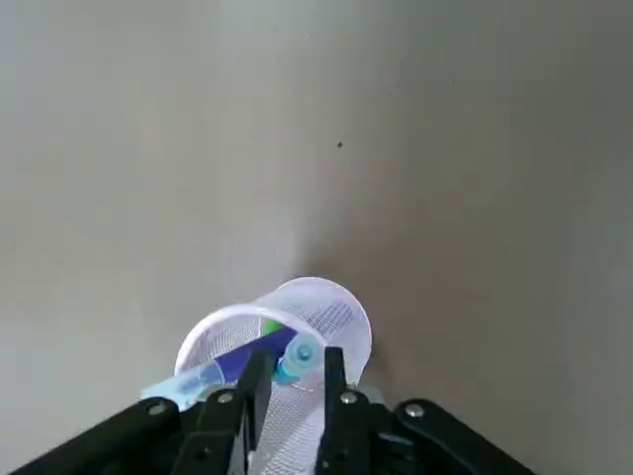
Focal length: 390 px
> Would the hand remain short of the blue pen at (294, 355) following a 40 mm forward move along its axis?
No
